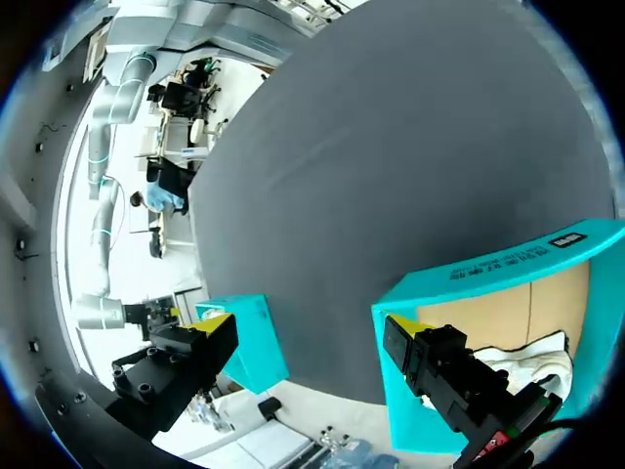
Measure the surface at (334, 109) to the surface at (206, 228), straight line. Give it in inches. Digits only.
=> 30.6
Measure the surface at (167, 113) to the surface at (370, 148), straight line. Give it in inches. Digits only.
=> 154.9
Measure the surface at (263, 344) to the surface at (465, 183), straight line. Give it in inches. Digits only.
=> 24.5
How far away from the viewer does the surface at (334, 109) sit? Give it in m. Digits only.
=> 0.371
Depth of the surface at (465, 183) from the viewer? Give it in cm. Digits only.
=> 23.5
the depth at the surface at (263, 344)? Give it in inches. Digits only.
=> 21.4
